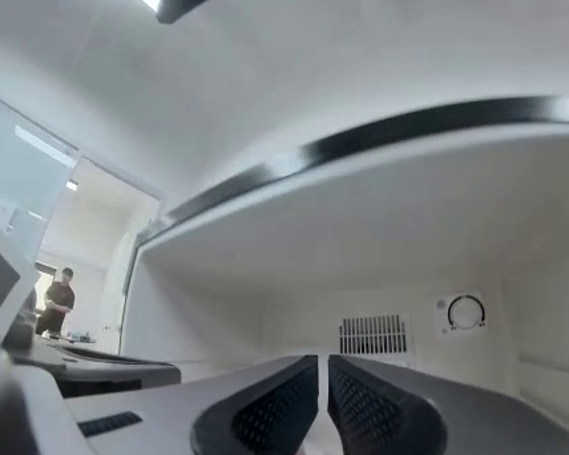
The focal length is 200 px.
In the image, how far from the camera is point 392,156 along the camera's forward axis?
2.93 inches

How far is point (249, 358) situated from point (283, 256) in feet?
0.670

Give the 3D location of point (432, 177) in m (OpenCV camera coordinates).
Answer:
(0.062, -0.024, 0.073)

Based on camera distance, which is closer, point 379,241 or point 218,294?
point 379,241

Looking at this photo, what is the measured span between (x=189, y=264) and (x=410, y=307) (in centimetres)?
25.2

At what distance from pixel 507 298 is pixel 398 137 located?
231 mm

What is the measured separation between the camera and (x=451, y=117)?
0.065m

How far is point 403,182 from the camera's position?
0.258ft

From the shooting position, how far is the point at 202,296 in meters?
0.234

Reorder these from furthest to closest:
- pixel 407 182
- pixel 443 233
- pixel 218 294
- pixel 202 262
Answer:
pixel 218 294 > pixel 202 262 > pixel 443 233 > pixel 407 182

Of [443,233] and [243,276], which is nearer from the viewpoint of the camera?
[443,233]

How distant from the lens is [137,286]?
18.1 centimetres

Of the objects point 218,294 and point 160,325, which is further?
point 218,294

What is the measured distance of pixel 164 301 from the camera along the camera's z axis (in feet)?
0.641

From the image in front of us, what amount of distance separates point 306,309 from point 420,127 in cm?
27.1

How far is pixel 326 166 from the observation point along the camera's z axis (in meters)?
0.091

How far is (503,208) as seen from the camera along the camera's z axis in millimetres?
71

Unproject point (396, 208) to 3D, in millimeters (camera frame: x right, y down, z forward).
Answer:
(56, -11, 93)

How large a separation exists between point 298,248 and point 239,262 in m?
0.059

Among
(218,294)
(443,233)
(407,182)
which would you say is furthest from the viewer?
(218,294)

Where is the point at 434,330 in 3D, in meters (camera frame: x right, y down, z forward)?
(0.174, 0.119, 0.177)

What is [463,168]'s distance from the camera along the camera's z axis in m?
0.064

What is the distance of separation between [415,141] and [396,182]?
0.76 inches
